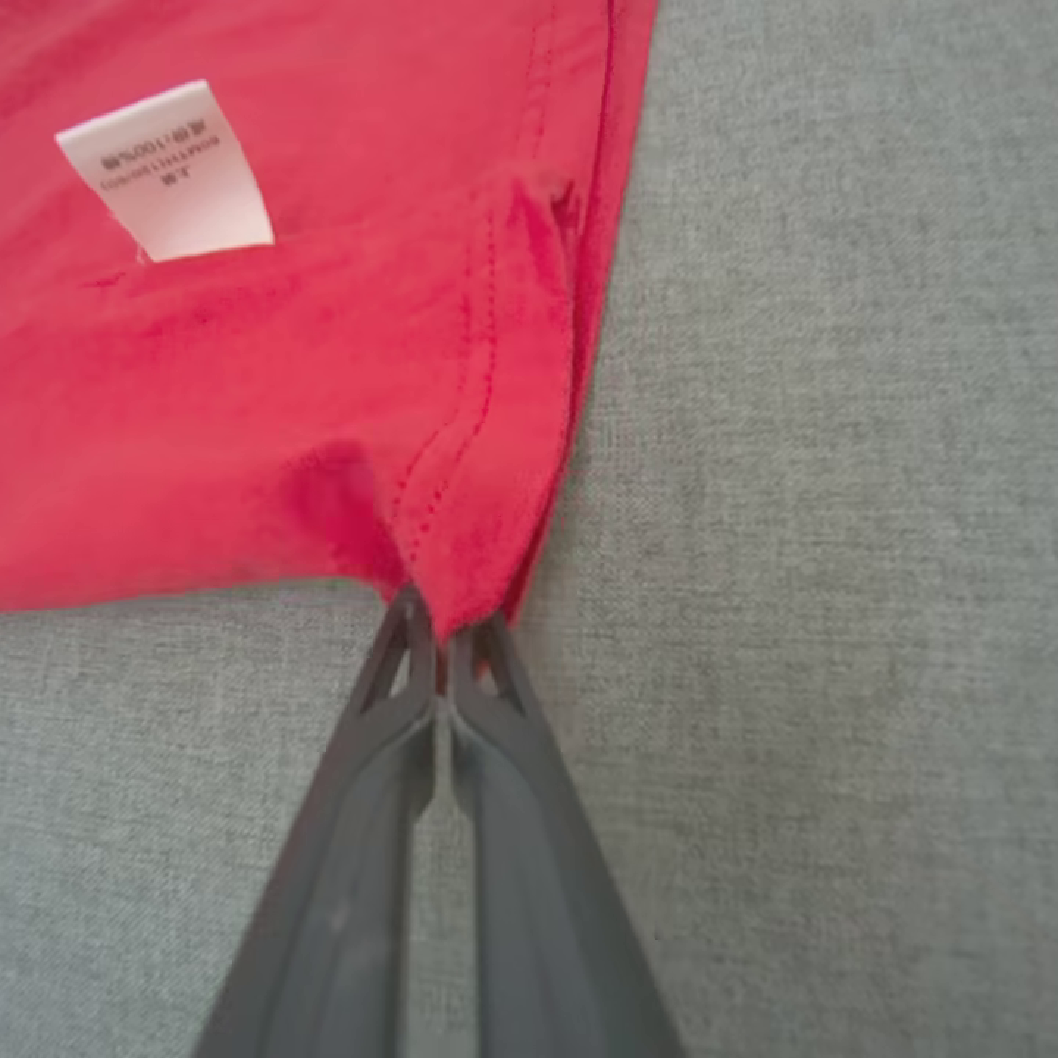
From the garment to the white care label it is 0.055 m.
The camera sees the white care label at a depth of 0.127 m.
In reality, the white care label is 0.028 m wide.
